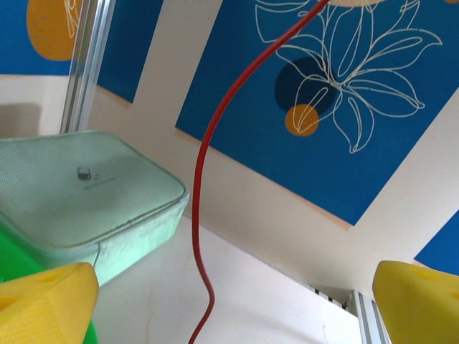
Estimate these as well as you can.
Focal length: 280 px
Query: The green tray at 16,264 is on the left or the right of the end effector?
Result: left
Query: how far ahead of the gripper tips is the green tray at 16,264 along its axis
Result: 4.6 in
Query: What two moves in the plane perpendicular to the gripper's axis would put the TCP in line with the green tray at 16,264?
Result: 7.5 in left / 4.3 in down
